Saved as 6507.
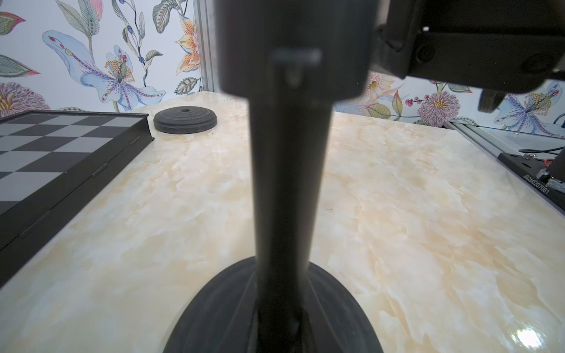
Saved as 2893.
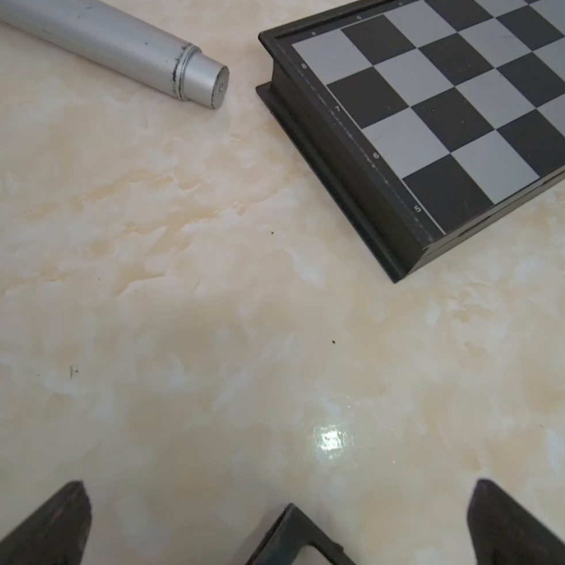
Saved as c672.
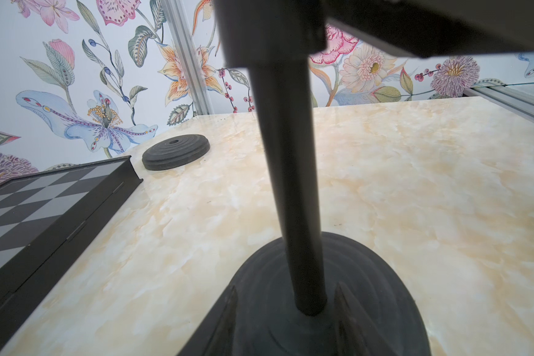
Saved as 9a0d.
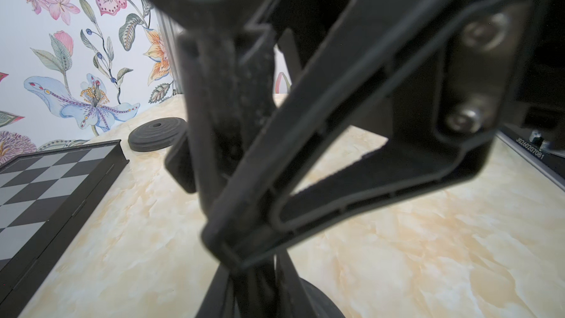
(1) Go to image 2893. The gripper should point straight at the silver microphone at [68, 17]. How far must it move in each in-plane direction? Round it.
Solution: 12 cm left, then 11 cm up.
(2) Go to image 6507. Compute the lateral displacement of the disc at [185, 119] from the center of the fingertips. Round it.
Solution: 17 cm left.
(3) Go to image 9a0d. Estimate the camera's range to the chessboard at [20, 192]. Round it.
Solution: 24 cm.
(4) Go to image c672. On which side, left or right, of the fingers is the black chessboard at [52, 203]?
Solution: Left.
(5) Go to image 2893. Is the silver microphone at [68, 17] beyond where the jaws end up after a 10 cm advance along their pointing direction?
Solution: Yes.
